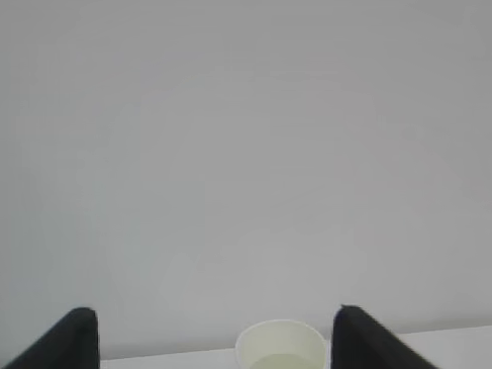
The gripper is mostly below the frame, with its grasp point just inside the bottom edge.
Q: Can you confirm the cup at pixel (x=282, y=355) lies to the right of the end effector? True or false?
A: True
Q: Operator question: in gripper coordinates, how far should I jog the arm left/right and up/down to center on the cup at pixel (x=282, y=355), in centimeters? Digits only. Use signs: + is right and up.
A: 7.0, -22.5
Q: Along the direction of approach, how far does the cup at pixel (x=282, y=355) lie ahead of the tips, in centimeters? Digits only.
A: 30.1
